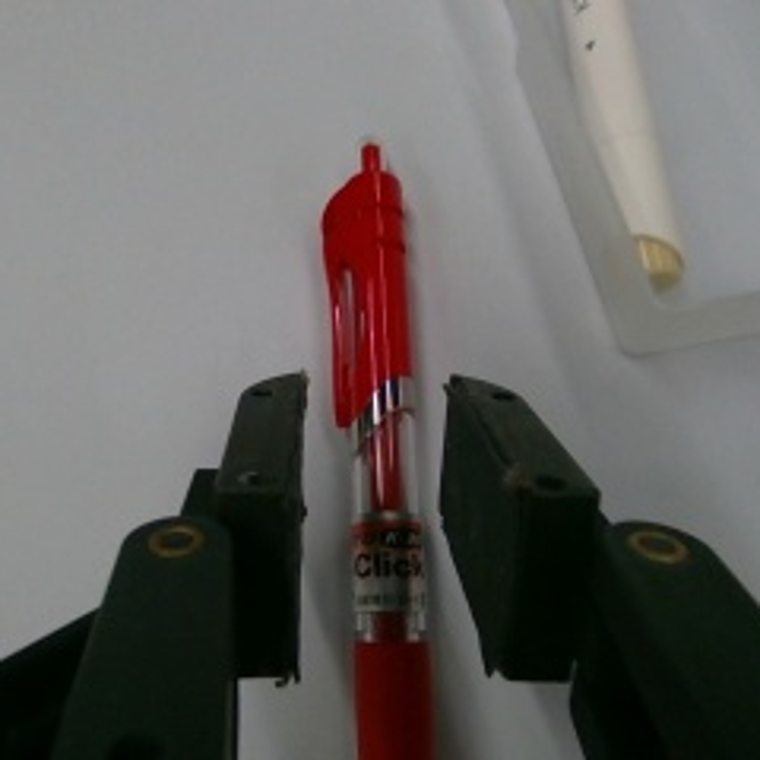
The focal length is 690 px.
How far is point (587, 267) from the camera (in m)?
0.133
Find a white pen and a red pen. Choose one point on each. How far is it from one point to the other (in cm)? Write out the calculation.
White pen: pixel (606, 77), depth ≈ 13.2 cm
Red pen: pixel (365, 213), depth ≈ 13.1 cm
Difference in the image plane ≈ 5.4 cm
Depth difference = 13.2 − 13.1 = 0.1 cm
Total distance = √(difference in the image plane² + depth difference²) = √(5.4² + 0.1²) = 5.4 cm
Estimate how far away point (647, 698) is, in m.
0.055
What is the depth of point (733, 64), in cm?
14.5
